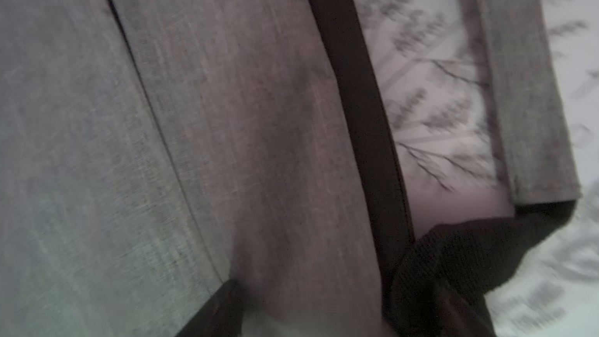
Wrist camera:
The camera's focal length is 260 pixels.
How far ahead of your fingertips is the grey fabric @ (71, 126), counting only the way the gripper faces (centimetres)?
2.9 centimetres.

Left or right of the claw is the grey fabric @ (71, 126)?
Left.

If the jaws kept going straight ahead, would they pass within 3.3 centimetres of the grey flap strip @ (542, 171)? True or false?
False.

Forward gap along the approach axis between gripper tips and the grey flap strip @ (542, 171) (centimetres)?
1.3 centimetres.

